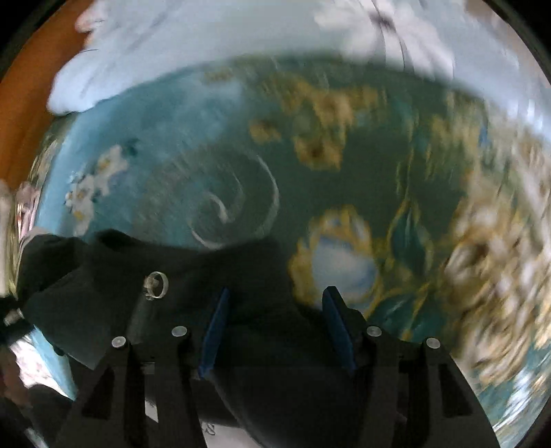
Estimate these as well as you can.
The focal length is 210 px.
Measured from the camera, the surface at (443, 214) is 13 cm away.
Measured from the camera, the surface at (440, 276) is 12 cm away.
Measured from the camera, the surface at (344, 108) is 16 cm away.
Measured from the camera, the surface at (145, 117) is 21 cm away.
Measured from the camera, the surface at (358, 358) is 7 cm away.
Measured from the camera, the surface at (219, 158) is 17 cm away.
